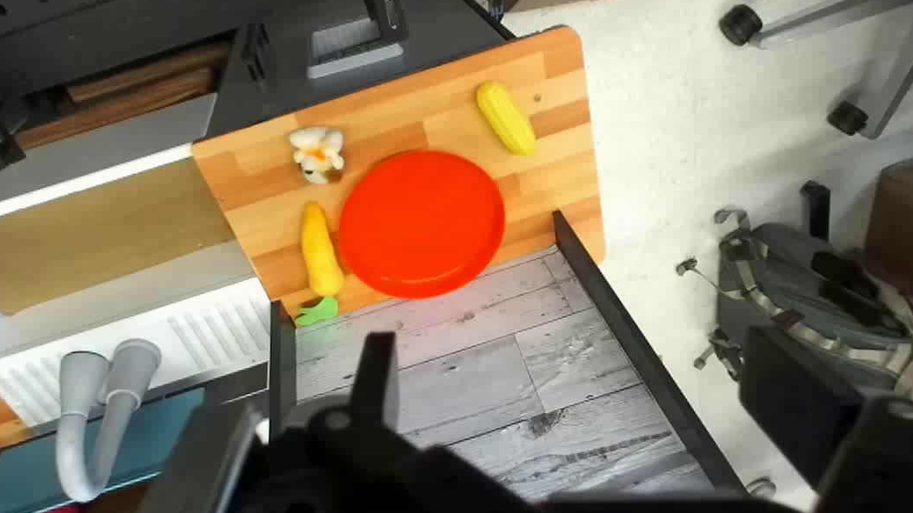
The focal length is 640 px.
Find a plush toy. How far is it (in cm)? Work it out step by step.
Location: (316, 153)
Endpoints: (315, 127), (317, 183)
Size in pixels = √((317 − 315)² + (183 − 127)²) = 56 px
True size ≈ 5.6 cm
Depth = focal length × true size / size in pixels = 640 × 5.6 / 56 = 64.0 cm
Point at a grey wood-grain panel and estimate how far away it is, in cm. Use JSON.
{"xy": [465, 386], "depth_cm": 61.7}
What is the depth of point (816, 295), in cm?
129.0
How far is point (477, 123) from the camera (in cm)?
65.2
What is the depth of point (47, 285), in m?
0.756
